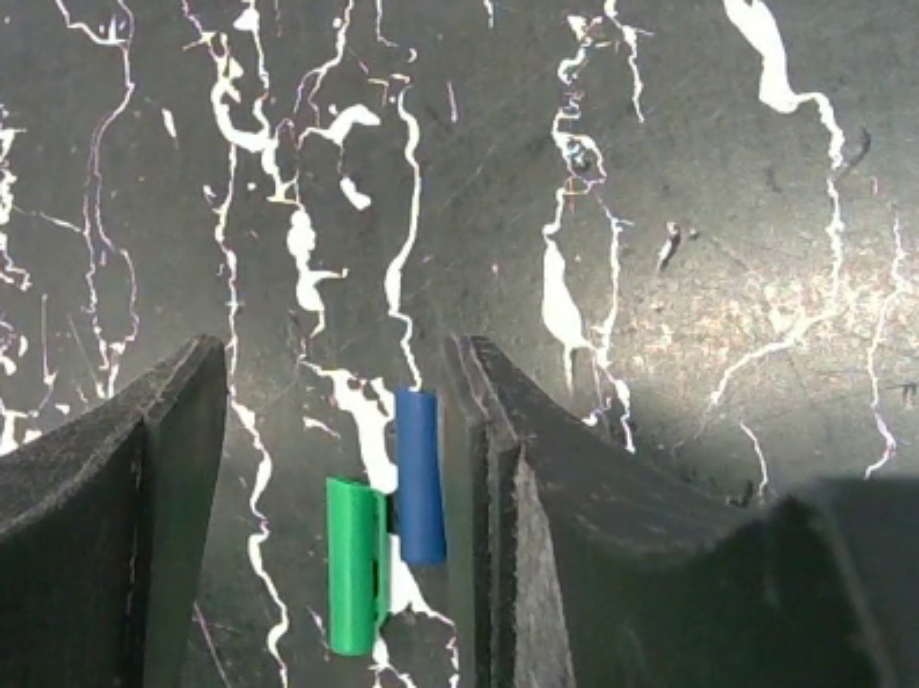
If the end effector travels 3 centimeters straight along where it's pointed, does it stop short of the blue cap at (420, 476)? No.
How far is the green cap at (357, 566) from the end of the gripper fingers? It's 9.5 centimeters.
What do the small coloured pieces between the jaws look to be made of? Plastic
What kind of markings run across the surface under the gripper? Jagged, branching white streaks that look like cracks or peeling run across it.
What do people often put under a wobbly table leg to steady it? A folded piece of paper or card
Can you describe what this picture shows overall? A gripper's two dark jaws reach in from the lower left and lower right over a dark, worn surface covered in jagged white marks. Between the jaws lie two narrow pieces that look like pen caps, side by side and slightly staggered. Light reflects off the surface on the right.
